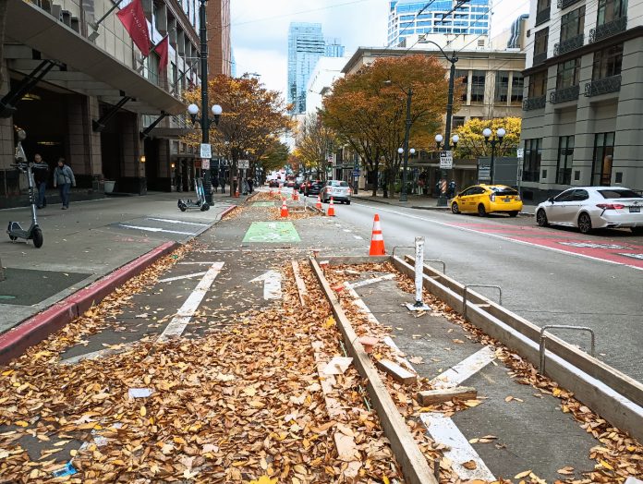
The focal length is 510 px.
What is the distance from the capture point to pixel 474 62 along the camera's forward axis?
2547 inches

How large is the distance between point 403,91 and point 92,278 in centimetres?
3642

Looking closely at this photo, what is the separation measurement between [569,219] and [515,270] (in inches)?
381

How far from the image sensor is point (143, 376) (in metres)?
4.55

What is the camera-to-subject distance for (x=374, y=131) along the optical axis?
4397cm

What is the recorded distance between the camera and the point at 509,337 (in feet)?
16.5

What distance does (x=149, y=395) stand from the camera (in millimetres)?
4180

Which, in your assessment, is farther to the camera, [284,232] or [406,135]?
[406,135]

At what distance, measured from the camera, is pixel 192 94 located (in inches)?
1635

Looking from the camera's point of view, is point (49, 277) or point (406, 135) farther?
point (406, 135)

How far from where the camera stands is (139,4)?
22.6m

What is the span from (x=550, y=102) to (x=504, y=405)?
111 feet

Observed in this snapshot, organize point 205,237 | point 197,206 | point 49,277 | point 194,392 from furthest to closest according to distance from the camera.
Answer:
1. point 197,206
2. point 205,237
3. point 49,277
4. point 194,392

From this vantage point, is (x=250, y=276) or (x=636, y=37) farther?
(x=636, y=37)

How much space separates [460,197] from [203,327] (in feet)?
74.4

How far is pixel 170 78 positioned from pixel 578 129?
3386 cm

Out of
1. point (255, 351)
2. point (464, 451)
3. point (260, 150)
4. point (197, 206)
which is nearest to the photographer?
point (464, 451)

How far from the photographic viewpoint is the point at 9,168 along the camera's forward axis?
18.5 metres

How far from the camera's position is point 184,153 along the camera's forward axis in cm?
4781

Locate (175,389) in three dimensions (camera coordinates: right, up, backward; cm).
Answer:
(-123, -124, -431)

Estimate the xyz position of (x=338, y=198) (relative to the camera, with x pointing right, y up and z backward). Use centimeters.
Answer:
(118, 303, -3534)

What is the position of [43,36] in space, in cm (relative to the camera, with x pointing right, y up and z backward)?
(-824, 610, -1517)

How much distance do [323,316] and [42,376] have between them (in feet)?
10.1
